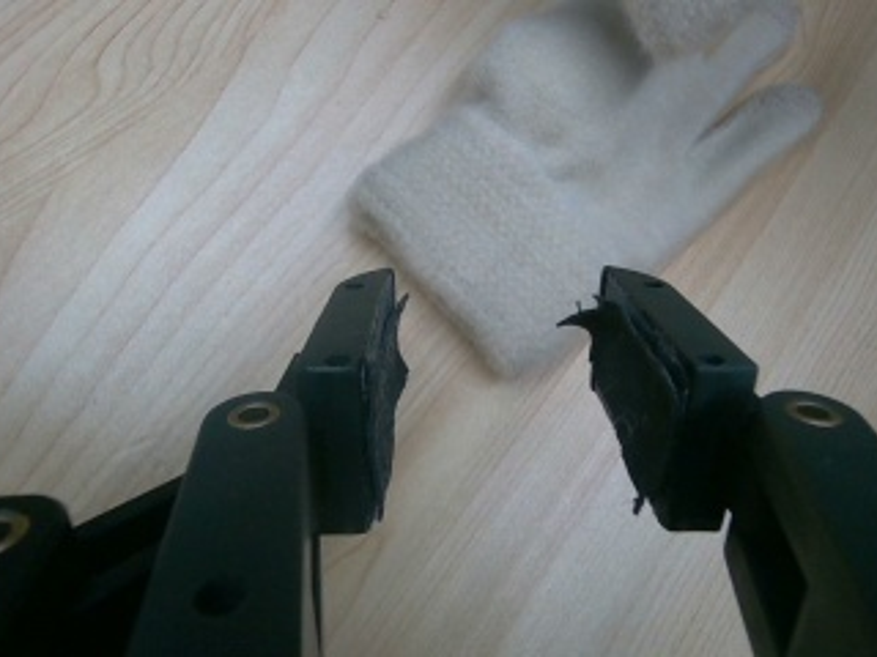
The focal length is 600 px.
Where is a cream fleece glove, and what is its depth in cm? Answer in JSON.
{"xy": [568, 176], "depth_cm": 17.7}
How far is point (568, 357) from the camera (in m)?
0.178
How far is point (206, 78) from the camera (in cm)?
18.7
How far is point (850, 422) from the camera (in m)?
0.071
